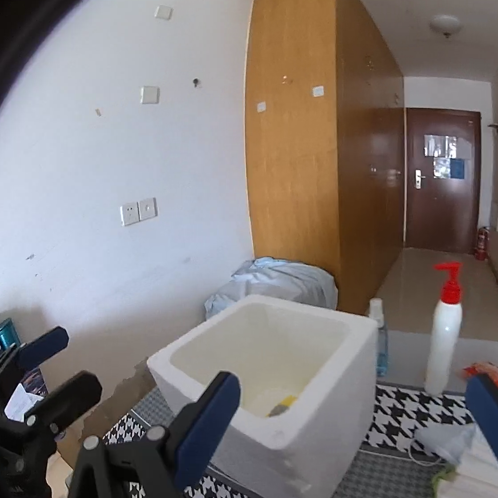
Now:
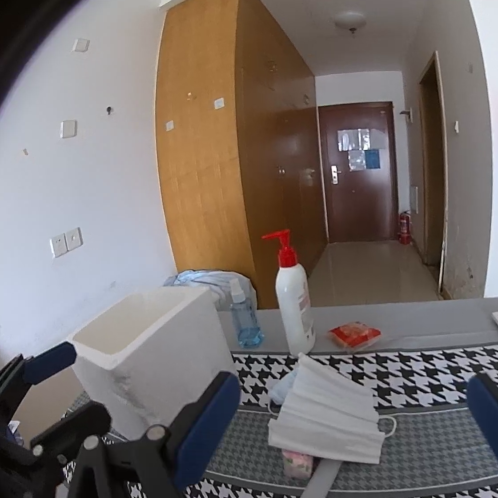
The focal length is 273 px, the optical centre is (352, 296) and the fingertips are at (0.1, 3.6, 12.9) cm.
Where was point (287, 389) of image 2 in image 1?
[461, 448]
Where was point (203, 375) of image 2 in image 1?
[354, 426]
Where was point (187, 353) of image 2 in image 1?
[348, 403]
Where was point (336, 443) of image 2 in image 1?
out of view
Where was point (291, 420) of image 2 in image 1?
[466, 483]
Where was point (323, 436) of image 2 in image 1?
[485, 495]
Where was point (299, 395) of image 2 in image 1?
[473, 455]
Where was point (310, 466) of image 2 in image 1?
out of view
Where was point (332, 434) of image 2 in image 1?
[492, 492]
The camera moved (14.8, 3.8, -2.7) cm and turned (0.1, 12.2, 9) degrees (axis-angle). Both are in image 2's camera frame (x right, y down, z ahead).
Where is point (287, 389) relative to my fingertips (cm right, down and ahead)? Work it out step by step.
In image 1: (461, 448)
Lens distortion: too large to triangulate
Depth by eye ≈ 26.6 cm
Right of the camera ≈ -6.8 cm
Down from the camera ≈ 9.7 cm
From the fingertips = (right, down, depth) - fingertips = (-6.8, 9.7, 26.6) - (0.1, 3.6, 12.9) = (-6.9, 6.1, 13.7) cm
Is that point where the fingertips would close? no
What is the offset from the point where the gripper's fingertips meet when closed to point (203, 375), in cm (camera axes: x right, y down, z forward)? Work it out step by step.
In image 1: (354, 426)
Lens distortion: too large to triangulate
Depth by eye ≈ 28.7 cm
Right of the camera ≈ -18.2 cm
Down from the camera ≈ 9.7 cm
From the fingertips = (right, down, depth) - fingertips = (-18.2, 9.7, 28.7) - (0.1, 3.6, 12.9) = (-18.3, 6.1, 15.8) cm
Is that point where the fingertips would close? no
